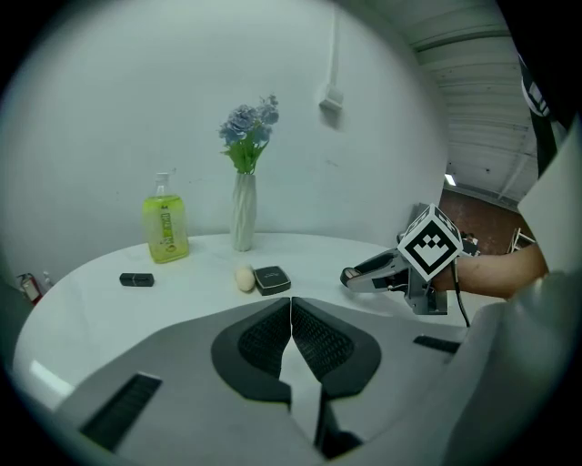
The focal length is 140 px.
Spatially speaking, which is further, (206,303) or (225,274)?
(225,274)

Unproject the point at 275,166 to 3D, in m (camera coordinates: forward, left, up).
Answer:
(0.476, 0.046, 0.240)

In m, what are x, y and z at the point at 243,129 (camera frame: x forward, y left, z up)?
(0.243, 0.095, 0.214)

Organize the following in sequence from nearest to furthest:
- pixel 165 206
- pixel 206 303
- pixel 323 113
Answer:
pixel 206 303 < pixel 165 206 < pixel 323 113

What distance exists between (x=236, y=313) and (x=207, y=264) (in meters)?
0.283

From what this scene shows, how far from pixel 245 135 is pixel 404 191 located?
1099mm

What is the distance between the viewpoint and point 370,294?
28.4 cm

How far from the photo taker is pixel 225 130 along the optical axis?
0.241 m

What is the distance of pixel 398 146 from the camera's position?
0.651 metres

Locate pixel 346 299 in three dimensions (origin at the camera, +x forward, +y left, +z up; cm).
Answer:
(26.6, -12.6, -14.8)

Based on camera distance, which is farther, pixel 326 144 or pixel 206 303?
pixel 326 144

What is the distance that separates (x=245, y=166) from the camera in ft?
0.991

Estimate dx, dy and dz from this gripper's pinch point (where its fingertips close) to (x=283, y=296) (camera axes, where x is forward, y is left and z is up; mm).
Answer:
(148, 18, -76)

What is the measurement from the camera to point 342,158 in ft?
1.822

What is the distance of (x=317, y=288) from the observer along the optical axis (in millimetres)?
293

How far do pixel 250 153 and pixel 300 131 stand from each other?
0.294m

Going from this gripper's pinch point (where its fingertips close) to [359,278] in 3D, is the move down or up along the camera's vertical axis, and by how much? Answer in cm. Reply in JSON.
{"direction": "down", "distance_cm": 3.3}

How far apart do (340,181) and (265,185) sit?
1.136 feet

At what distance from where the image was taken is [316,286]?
0.982 feet

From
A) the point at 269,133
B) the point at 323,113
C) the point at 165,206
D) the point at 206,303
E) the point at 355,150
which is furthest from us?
the point at 355,150

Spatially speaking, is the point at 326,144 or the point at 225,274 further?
the point at 326,144

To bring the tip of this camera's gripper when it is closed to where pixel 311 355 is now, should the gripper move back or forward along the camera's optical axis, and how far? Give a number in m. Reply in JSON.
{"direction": "back", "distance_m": 0.034}

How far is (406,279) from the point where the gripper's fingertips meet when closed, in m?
0.202

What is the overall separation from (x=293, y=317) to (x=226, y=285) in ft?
0.698

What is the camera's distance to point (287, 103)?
397 millimetres

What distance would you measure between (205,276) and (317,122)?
64.2cm

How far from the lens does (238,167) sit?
311 mm
